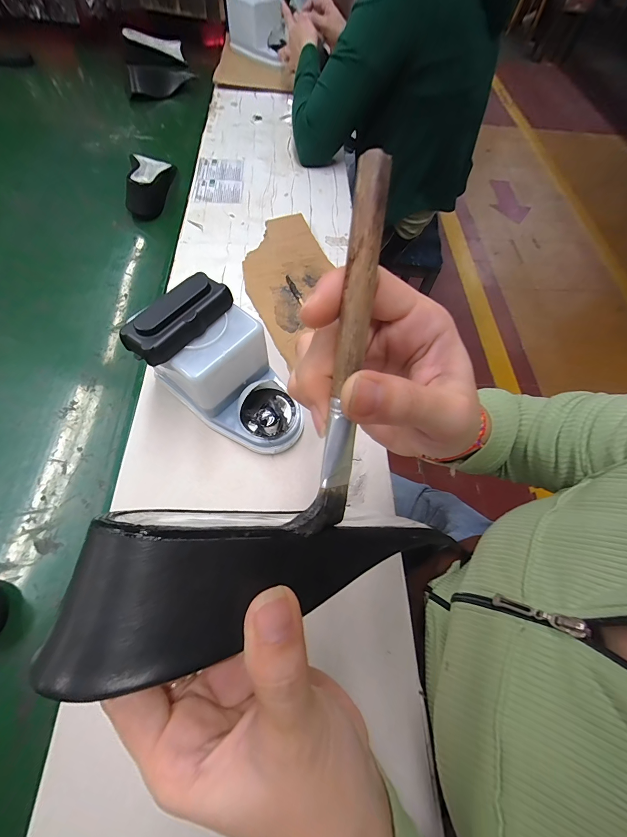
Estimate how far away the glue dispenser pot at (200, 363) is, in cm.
34.1
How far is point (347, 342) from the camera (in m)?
0.116
